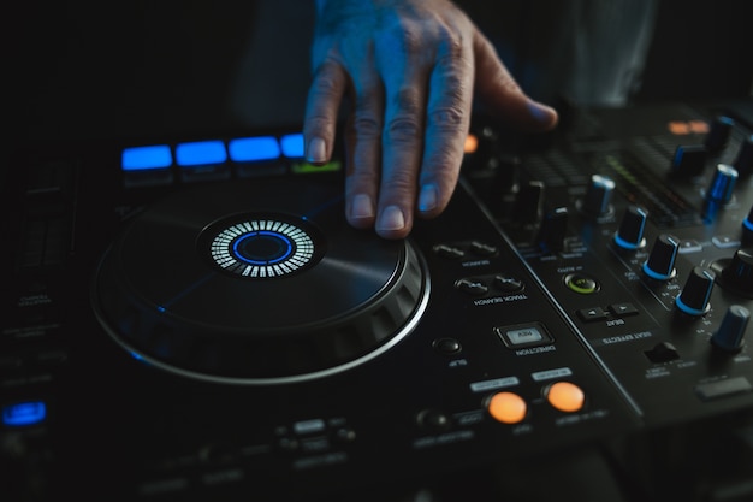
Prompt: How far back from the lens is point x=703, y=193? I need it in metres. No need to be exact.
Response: 0.76 m

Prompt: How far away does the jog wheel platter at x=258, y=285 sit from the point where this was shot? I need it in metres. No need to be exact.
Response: 0.62 m

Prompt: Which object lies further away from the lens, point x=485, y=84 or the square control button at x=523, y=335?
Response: Point x=485, y=84

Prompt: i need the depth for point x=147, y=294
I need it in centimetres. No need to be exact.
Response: 62 cm

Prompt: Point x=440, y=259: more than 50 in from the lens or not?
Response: No

